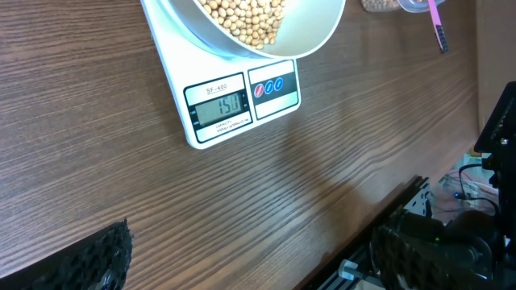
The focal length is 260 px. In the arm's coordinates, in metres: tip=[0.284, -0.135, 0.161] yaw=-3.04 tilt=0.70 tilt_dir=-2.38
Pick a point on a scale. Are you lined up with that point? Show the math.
Scale: at (235, 92)
Going straight down, the gripper lands at: (151, 173)
Error right in the picture ≈ 0.078 m
Error up in the picture ≈ 0.079 m
Picture right, in the arm's axes = (cos(yaw), sin(yaw)) = (cos(-3.04), sin(-3.04)) = (-0.995, -0.101)
Picture up, in the arm's axes = (-sin(yaw), cos(yaw)) = (0.101, -0.995)
Move = error right · picture right + error up · picture up = 0.078 · (-0.995, -0.101) + 0.079 · (0.101, -0.995) = (-0.070, -0.086) m
Target = tip + move = (0.284, -0.135) + (-0.070, -0.086) = (0.214, -0.221) m
Length of the move = √((-0.070)² + (-0.086)²) = 0.111 m
Lined up (within 0.02 m)? 0.111 ≥ 0.02, so no
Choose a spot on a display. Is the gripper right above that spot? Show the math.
Display: at (224, 107)
Going straight down, the gripper lands at: (151, 173)
Error right in the picture ≈ 0.067 m
Error up in the picture ≈ 0.064 m
Picture right, in the arm's axes = (cos(yaw), sin(yaw)) = (cos(-3.04), sin(-3.04)) = (-0.995, -0.101)
Picture up, in the arm's axes = (-sin(yaw), cos(yaw)) = (0.101, -0.995)
Move = error right · picture right + error up · picture up = 0.067 · (-0.995, -0.101) + 0.064 · (0.101, -0.995) = (-0.060, -0.070) m
Target = tip + move = (0.284, -0.135) + (-0.060, -0.070) = (0.224, -0.205) m
Length of the move = √((-0.060)² + (-0.070)²) = 0.092 m
Lined up (within 0.02 m)? 0.092 ≥ 0.02, so no
